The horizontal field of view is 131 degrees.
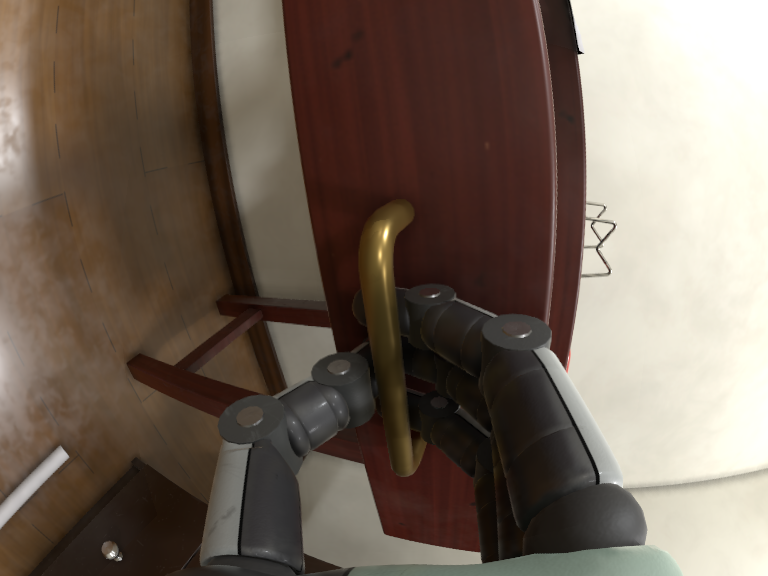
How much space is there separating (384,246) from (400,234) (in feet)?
0.10

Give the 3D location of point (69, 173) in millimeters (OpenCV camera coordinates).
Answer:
(-564, -205, 388)

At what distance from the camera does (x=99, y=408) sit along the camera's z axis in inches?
18.03

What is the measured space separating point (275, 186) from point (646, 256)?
75.7cm

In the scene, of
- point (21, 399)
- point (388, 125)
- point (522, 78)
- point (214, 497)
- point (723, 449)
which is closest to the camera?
point (214, 497)

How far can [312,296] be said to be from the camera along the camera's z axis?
767 mm

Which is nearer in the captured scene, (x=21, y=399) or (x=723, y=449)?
(x=21, y=399)

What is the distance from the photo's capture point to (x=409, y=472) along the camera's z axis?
0.13 metres

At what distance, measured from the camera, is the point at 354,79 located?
0.328ft

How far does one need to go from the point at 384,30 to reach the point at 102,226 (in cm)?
66.0

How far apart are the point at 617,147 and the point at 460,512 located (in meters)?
0.56

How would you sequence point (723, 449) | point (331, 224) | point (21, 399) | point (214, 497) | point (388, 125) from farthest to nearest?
point (723, 449)
point (21, 399)
point (331, 224)
point (388, 125)
point (214, 497)

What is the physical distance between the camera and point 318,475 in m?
0.96

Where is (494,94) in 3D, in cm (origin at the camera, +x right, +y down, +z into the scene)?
(3.4, -6.0, 8.8)

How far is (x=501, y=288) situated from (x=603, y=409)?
0.75 m

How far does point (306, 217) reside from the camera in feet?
2.25

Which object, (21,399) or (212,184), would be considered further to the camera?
(212,184)

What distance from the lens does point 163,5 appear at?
0.46 meters

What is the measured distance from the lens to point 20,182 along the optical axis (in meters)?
0.30

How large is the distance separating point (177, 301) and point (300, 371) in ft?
1.27

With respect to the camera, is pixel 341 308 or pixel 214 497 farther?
pixel 341 308

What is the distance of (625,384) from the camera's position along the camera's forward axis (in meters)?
0.59

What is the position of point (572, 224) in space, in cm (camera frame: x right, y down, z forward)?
(10.7, -3.6, 16.8)
